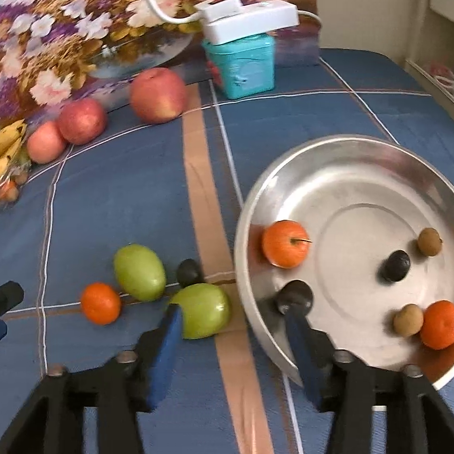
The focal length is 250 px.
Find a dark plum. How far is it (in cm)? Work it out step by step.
Location: (188, 271)
Endpoints: (176, 276), (201, 268)
Apparent span = sqrt((201 - 176)**2 + (276 - 268)**2) = 26 px
Actual span ~ 2.1 cm
Depth = focal length * actual span / apparent span = 250 * 2.1 / 26 = 20.2 cm
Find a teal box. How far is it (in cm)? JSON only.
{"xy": [242, 66], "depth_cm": 24.8}
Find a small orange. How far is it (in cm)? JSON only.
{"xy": [99, 302], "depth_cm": 17.8}
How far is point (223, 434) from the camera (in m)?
0.15
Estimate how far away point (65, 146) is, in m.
0.32
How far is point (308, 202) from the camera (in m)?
0.21
